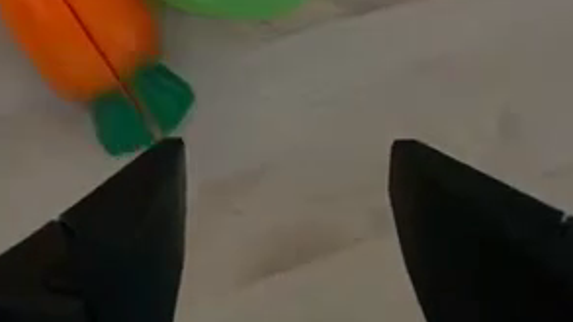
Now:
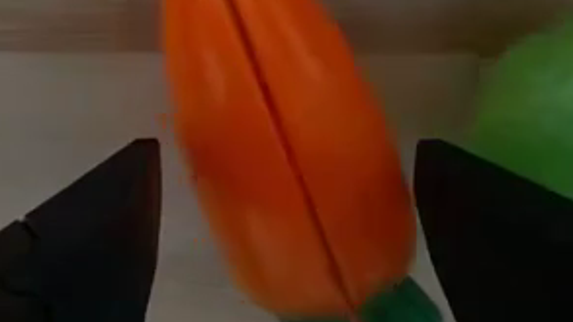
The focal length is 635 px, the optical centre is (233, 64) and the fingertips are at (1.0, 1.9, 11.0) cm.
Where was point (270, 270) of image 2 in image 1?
[70, 73]
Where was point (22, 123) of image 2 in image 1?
out of view
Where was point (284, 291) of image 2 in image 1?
[82, 83]
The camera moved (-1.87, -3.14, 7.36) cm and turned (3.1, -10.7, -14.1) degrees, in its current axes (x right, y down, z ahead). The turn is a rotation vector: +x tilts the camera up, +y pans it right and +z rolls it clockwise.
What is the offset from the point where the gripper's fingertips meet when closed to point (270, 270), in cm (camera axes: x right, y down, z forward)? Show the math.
Same point in image 1: (70, 73)
Lens distortion: small
Without the rotation = (70, 73) rotated by (-3.1, 10.7, 14.1) degrees = (189, 82)
Shift in y = 82 - 270 = -188 px
Pixels from centre = 82 - 64 = 18 px
Depth = (focal length · move down - pixels from centre · move ahead) / shift = (635 · (-3.14) - 18 · 7.36) / (-188) = (-1993.9 - 132.48) / (-188) = -2126.38 / (-188) = 11.3 cm
Right of the camera = (x - centre x) · depth / focal length = (270 - 233) · 11.3 / 635 = 0.7 cm
Down from the camera = (y - centre y) · depth / focal length = (270 - 64) · 11.3 / 635 = 3.7 cm
From the fingertips = (right, down, depth) - fingertips = (0.7, 3.7, 11.3) - (1.0, 1.9, 11.0) = (-0.3, 1.8, 0.3) cm
Between the fingers? maybe
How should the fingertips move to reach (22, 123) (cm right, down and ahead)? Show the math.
Same point in image 1: out of view, so can't triangulate
Estimated depth ≈ 13.2 cm
Right of the camera = (x - centre x) · depth / focal length = (22 - 233) · 13.2 / 635 = -4.4 cm
Down from the camera = (y - centre y) · depth / focal length = (123 - 64) · 13.2 / 635 = 1.2 cm
From the fingertips = (right, down, depth) - fingertips = (-4.4, 1.2, 13.2) - (1.0, 1.9, 11.0) = (-5.4, -0.7, 2.2) cm
Between the fingers? no
